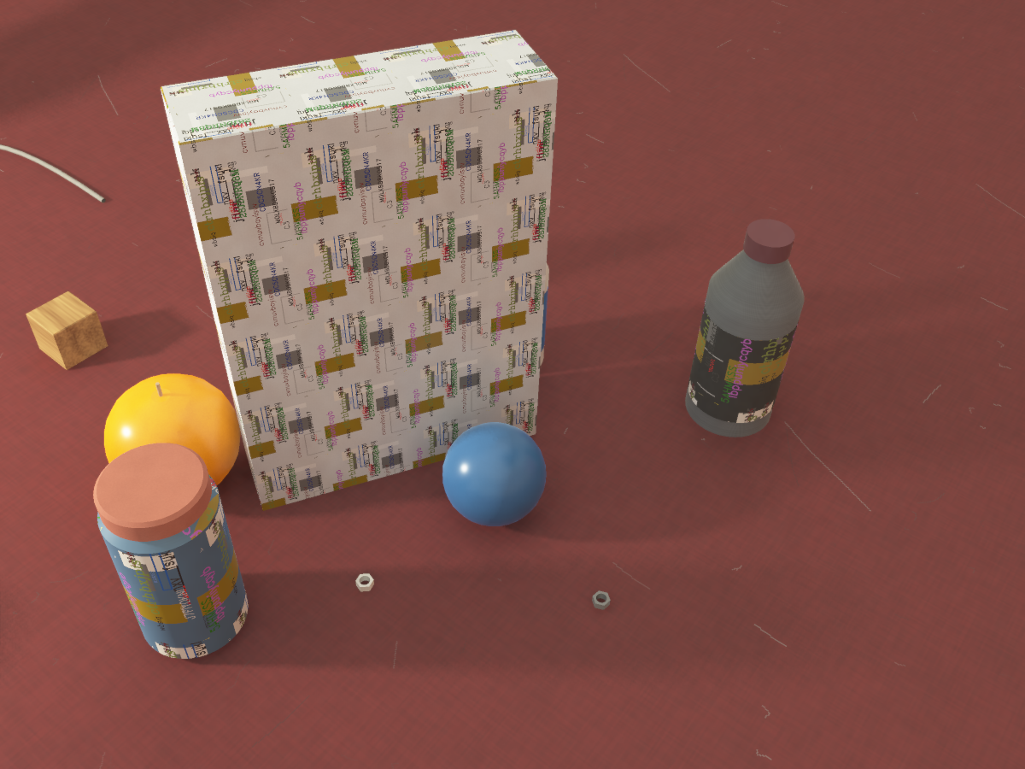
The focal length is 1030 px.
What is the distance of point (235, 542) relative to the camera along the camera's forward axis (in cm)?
66.0

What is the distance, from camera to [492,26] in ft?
3.894

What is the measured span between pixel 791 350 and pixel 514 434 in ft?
0.898

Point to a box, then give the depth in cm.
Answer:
[372,251], 56.9 cm

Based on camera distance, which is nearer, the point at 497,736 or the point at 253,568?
the point at 497,736

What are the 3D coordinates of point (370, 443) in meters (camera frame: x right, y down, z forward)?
(-0.093, 0.038, 0.673)

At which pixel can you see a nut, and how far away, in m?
(603, 596), 0.635 m

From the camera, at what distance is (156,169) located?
0.960m

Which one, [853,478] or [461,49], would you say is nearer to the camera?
[461,49]

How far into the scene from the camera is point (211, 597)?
0.567m

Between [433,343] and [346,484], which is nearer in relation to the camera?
[433,343]

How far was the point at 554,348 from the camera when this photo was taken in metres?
0.799

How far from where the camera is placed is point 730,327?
0.672 metres

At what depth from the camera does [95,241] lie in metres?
0.880

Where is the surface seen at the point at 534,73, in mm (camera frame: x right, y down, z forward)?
(11, -163, 541)

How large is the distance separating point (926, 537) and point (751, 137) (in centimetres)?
49.3

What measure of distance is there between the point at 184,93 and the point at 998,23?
1067 mm

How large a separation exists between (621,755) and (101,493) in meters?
0.310

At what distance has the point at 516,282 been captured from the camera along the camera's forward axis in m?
0.626
